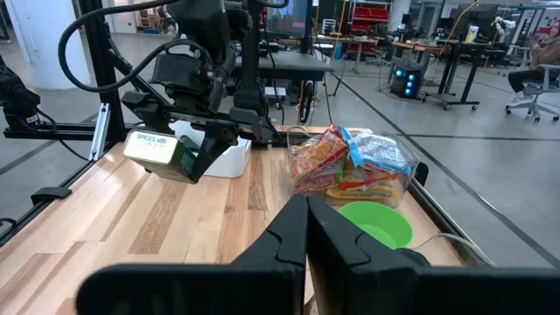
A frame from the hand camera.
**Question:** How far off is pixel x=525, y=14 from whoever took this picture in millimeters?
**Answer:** 4411 mm

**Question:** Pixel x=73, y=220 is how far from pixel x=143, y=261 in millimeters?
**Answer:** 172 mm

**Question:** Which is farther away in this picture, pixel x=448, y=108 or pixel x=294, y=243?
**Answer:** pixel x=448, y=108

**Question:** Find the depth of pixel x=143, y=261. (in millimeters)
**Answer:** 418 mm

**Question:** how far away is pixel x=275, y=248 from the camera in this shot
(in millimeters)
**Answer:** 65 mm

